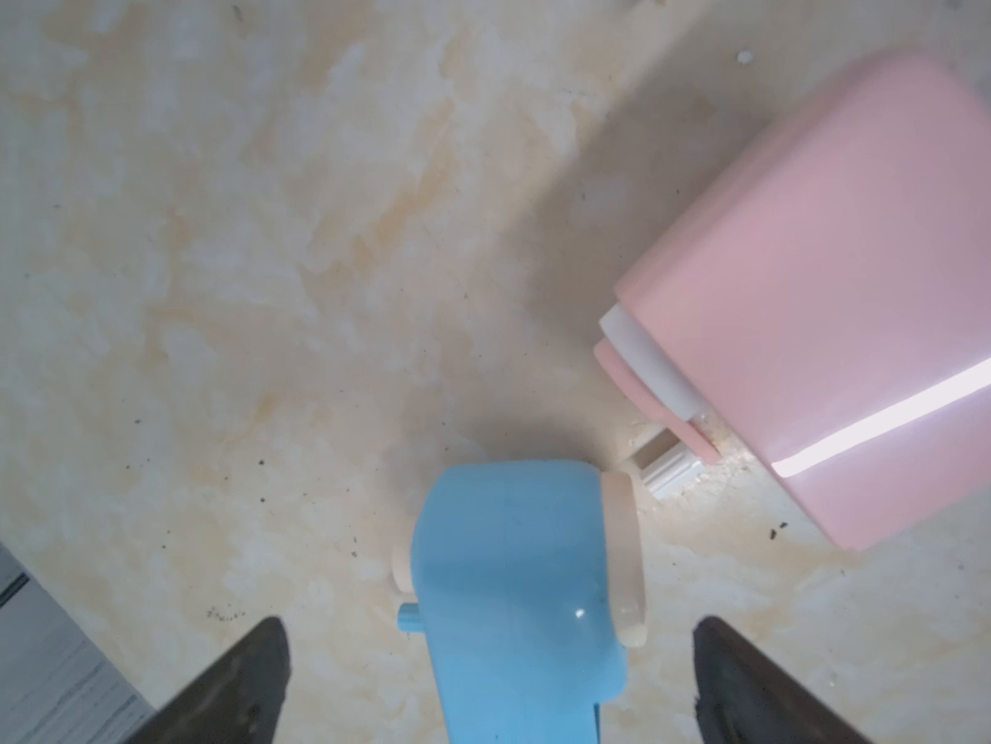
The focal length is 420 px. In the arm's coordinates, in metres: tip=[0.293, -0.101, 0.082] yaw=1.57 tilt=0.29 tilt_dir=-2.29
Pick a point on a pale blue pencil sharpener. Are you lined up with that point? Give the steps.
Pale blue pencil sharpener: pixel (523, 569)
Where the gripper would land: (492, 580)
Offset right in the image ≈ 0.008 m
Offset up in the image ≈ 0.003 m
Image right, in the arm's axes = (cos(yaw), sin(yaw)) = (cos(1.57), sin(1.57)) = (0.001, 1.000)
Image up, in the arm's axes = (-sin(yaw), cos(yaw)) = (-1.000, 0.001)
Move = offset right × image right + offset up × image up = 0.008 × (0.001, 1.000) + 0.003 × (-1.000, 0.001) = (-0.003, 0.008) m
New position = tip + move = (0.293, -0.101) + (-0.003, 0.008) = (0.290, -0.093) m
Length of the move = √((-0.003)² + 0.008²) = 0.009 m
Lined up (within 0.02 m)? 0.009 < 0.02, so yes
